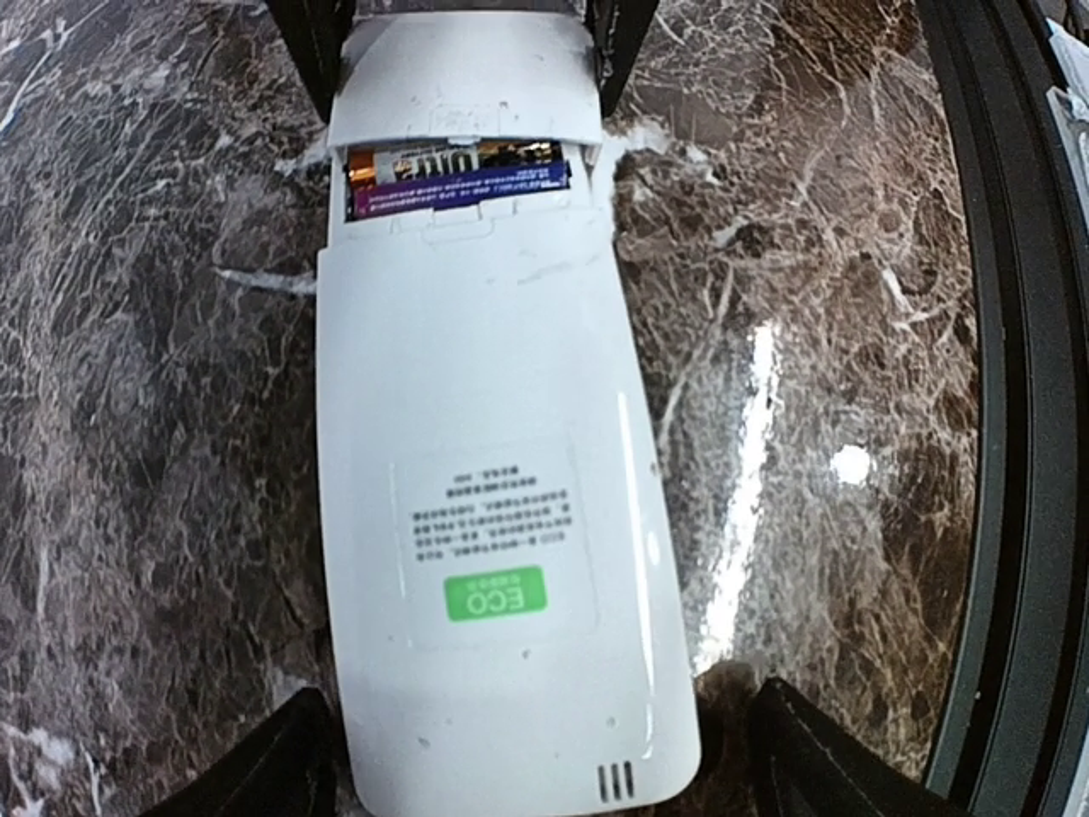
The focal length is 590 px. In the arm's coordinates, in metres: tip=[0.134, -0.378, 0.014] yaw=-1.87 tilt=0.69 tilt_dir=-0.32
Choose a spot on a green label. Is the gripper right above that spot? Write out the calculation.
Green label: pixel (478, 596)
Spot straight below the gripper: (544, 720)
Error right in the image ≈ -0.009 m
Error up in the image ≈ 0.023 m
Image right, in the arm's axes = (cos(yaw), sin(yaw)) = (cos(-1.87), sin(-1.87)) = (-0.295, -0.956)
Image up, in the arm's axes = (-sin(yaw), cos(yaw)) = (0.956, -0.295)
Move = error right × image right + error up × image up = -0.009 × (-0.295, -0.956) + 0.023 × (0.956, -0.295) = (0.025, 0.002) m
New position = tip + move = (0.134, -0.378) + (0.025, 0.002) = (0.159, -0.376) m
Distance to move = √(0.025² + 0.002²) = 0.025 m
Lined up (within 0.02 m)? 0.025 ≥ 0.02, so no
